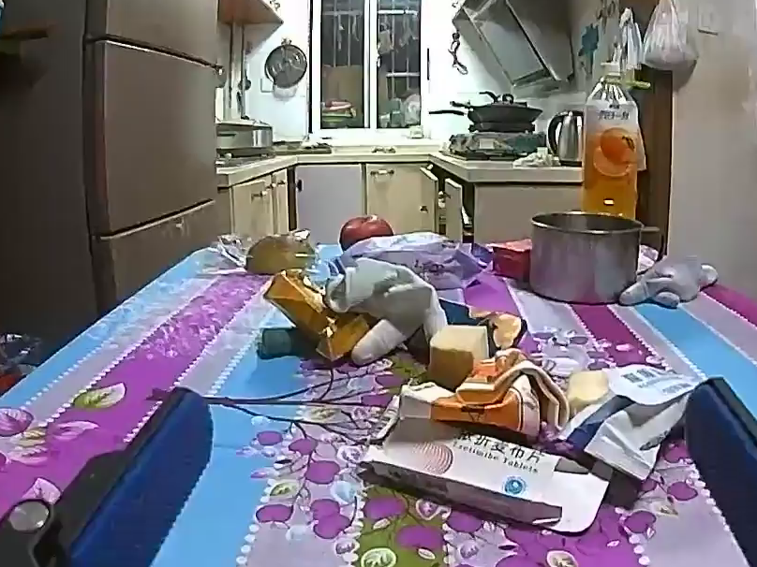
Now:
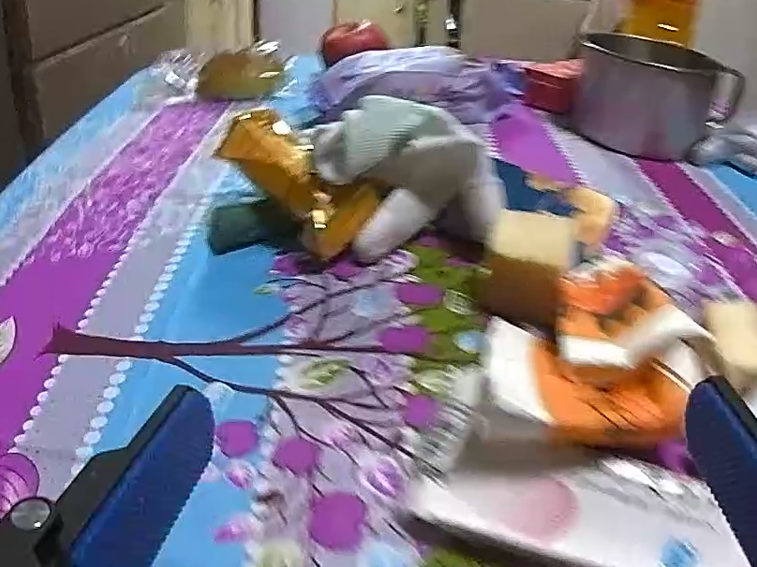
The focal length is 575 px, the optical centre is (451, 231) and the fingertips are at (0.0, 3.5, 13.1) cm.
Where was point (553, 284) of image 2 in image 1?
[469, 364]
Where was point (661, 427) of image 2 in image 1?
[502, 415]
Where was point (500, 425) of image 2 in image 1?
[408, 413]
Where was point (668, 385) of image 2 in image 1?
[512, 398]
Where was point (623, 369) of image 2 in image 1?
[489, 393]
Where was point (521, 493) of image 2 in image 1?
[421, 451]
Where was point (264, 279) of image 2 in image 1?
[294, 371]
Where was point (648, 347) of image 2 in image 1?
[506, 380]
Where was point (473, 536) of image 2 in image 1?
[390, 470]
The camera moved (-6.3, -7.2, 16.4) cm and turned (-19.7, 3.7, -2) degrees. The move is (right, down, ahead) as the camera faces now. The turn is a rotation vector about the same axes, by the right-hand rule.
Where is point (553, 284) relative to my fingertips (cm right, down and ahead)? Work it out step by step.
In image 1: (469, 364)
Lens distortion: small
Corrected for the turn = (469, 364) rotated by (19.7, -3.7, 2) degrees = (430, 164)
Disparity in x = 430 − 553 = -123 px
Pixels from centre = 430 − 451 = -21 px
Depth = (focal length × move right − pixels from centre × move ahead) / disparity = (575 × (-6.3) − (-21) × 16.4) / (-123) = (-3622.5 − (-344.4)) / (-123) = -3278.1 / (-123) = 26.7 cm
Right of the camera = (x − centre x) × depth / focal length = (553 − 451) × 26.7 / 575 = 4.7 cm
Down from the camera = (y − centre y) × depth / focal length = (284 − 231) × 26.7 / 575 = 2.5 cm
From the fingertips = (right, down, depth) − fingertips = (4.7, 2.5, 26.7) − (0.0, 3.5, 13.1) = (4.7, -1.0, 13.6) cm
Is that point where the fingertips would close? no
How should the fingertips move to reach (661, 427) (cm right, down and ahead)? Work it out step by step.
In image 1: (502, 415)
Lens distortion: significant, but it mostly cancels in the depth
Corrected for the turn = (502, 415) rotated by (19.7, -3.7, 2) degrees = (460, 212)
Disparity in y = 212 − 427 = -215 px
Pixels from centre = 212 − 231 = -19 px
Depth = (focal length × move down − pixels from centre × move ahead) / disparity = (575 × (-7.2) − (-19) × 16.4) / (-215) = (-4140 − (-311.6)) / (-215) = -3828.4 / (-215) = 17.8 cm
Right of the camera ≈ 7.1 cm
Down from the camera ≈ 6.6 cm
From the fingertips = (right, down, depth) − fingertips = (7.1, 6.6, 17.8) − (0.0, 3.5, 13.1) = (7.1, 3.1, 4.7) cm
Is that point where the fingertips would close? no
